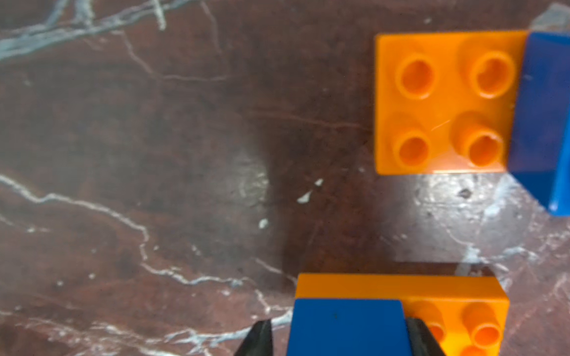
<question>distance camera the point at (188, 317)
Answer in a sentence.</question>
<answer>As far as I can tell, the point at (188, 317) is 0.125 meters from the camera.</answer>
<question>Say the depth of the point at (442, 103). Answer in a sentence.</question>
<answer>The z-distance from the camera to the point at (442, 103) is 0.070 meters.</answer>
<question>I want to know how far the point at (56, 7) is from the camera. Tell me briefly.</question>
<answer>The point at (56, 7) sits 0.088 meters from the camera.</answer>
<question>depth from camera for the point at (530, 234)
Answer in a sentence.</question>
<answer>In this image, the depth of the point at (530, 234) is roughly 0.092 meters.</answer>
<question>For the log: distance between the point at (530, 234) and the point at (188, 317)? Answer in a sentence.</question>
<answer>The real-world distance between the point at (530, 234) and the point at (188, 317) is approximately 0.115 meters.</answer>
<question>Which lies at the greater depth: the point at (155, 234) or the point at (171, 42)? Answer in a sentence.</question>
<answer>Comparing the point at (171, 42) and the point at (155, 234), the more distant object is the point at (155, 234).</answer>
